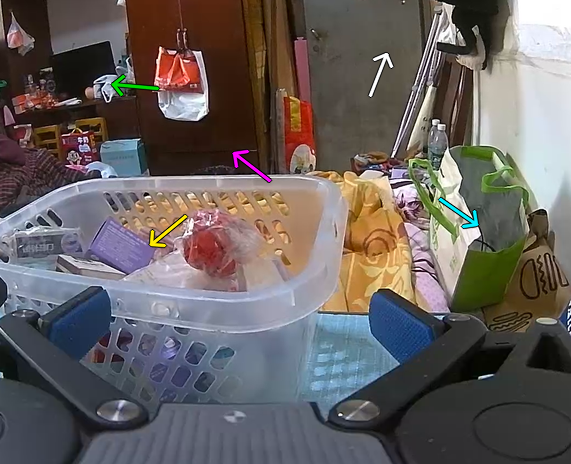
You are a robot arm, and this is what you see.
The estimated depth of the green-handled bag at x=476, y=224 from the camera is 65.9 centimetres.
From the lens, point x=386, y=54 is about 241.9 centimetres away.
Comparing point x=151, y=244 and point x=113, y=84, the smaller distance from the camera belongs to point x=151, y=244.
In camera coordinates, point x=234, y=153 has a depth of 251.9 centimetres.
